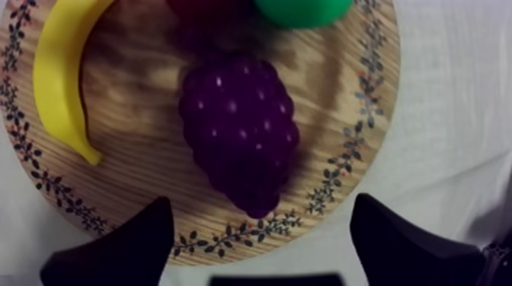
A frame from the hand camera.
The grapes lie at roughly 16.2 cm from the camera.
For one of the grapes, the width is 6.3 cm.
